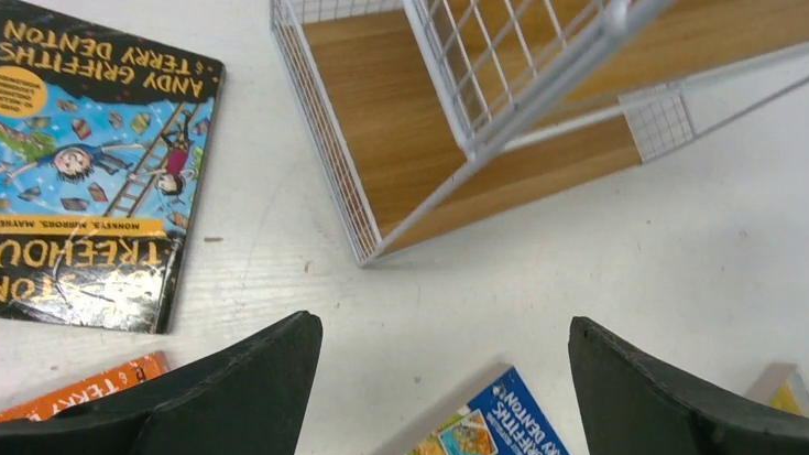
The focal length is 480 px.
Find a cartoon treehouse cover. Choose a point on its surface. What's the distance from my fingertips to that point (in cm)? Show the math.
Where the fingertips would meet: at (442, 324), depth ≈ 14.9 cm
Cartoon treehouse cover: at (106, 96), depth ≈ 31.1 cm
Forward = object depth - fingertip depth = 31.1 - 14.9 = 16.2 cm
Right of the fingertips ≈ -22.8 cm
Down from the fingertips ≈ -13.2 cm
Total distance = sqrt(forward^2 + right^2 + down^2) = sqrt(16.2^2 + (-22.8)^2 + (-13.2)^2) = 30.9 cm
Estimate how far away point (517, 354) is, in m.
0.414
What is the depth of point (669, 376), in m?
0.094
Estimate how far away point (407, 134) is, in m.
0.390
